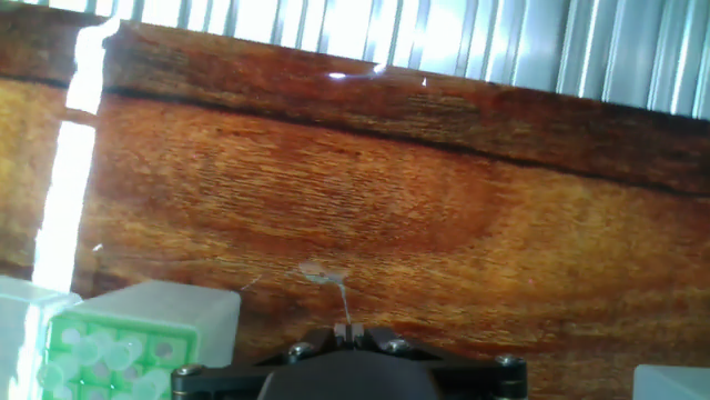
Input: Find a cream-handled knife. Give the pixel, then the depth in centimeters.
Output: I can't tell, because I don't see any cream-handled knife.
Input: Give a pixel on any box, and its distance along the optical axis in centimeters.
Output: x=122, y=340, 28.9 cm
